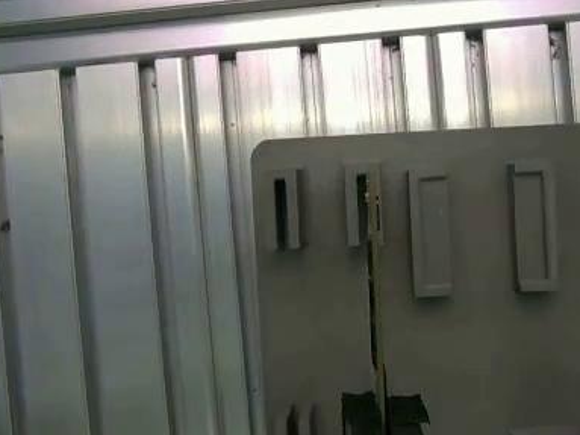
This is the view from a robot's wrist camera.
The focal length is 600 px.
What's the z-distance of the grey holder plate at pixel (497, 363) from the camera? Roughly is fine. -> about 27 cm
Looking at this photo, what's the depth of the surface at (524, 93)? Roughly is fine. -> about 27 cm
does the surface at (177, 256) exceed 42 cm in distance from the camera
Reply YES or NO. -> NO
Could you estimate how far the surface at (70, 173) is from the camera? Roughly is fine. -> about 31 cm
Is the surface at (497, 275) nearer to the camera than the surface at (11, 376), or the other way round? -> the surface at (497, 275)
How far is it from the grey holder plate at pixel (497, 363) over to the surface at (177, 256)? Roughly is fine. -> about 16 cm
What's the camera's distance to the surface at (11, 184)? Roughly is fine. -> about 31 cm
